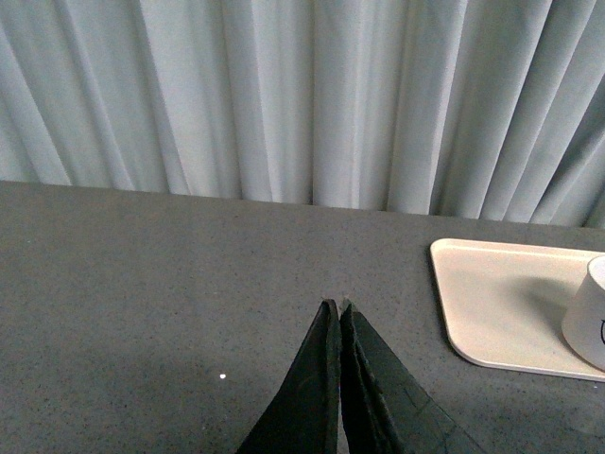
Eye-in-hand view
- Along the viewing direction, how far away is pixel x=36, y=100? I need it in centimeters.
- 64.5 centimeters
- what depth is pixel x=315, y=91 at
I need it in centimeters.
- 57.3 centimeters
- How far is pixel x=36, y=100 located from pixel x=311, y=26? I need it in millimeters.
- 490 millimeters
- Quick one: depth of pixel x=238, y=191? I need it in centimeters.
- 71.9 centimeters
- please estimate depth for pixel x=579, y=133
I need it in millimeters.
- 546 millimeters
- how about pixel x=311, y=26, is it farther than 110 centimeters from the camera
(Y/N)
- N
